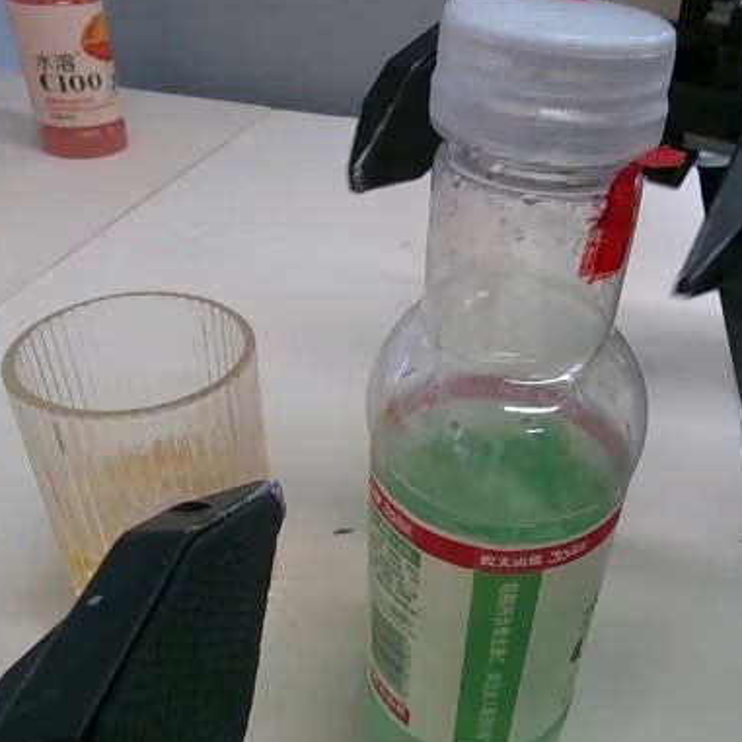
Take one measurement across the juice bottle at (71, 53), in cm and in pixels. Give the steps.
Actual size: about 6.0 cm
Endpoints: (22, 63), (110, 46)
Size in the image = sqrt((110 - 22)^2 + (63 - 46)^2) = 90 px
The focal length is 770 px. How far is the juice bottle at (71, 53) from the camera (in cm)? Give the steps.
Depth = focal length * actual size / size in the image = 770 * 6.0 / 90 = 51.3 cm
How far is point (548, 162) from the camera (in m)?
0.122
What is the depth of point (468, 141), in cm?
12.4
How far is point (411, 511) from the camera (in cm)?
16.2
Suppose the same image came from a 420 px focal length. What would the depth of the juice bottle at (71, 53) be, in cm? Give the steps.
Depth = focal length * actual size / size in the image = 420 * 6.0 / 90 = 28.0 cm
